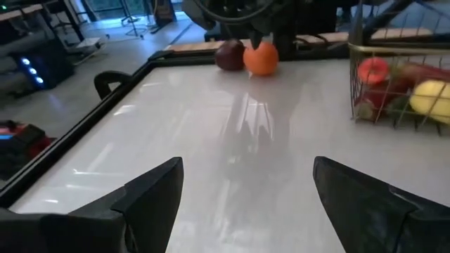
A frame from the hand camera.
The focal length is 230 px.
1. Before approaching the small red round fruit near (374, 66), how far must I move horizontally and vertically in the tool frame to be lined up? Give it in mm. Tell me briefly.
It's 216 mm to the right and 27 mm up.
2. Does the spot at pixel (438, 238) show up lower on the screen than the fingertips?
Yes.
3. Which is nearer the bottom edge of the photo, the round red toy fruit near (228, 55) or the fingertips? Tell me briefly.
The fingertips are nearer the bottom of the photo than the round red toy fruit near (228, 55).
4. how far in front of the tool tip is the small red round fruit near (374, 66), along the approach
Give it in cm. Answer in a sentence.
Counting only the direction the gripper points, the small red round fruit near (374, 66) is ahead of the jaw tips by 26.5 cm.
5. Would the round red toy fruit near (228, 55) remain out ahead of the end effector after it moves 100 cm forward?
no
